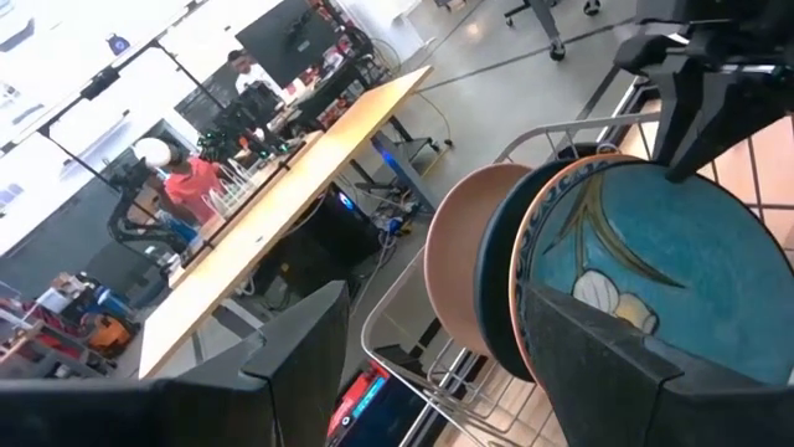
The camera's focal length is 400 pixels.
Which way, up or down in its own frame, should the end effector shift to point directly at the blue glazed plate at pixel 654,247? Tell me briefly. The gripper should go down.
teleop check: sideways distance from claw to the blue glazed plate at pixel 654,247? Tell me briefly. 183 mm right, roughly.
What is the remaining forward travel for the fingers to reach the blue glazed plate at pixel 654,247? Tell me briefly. Approx. 185 mm.
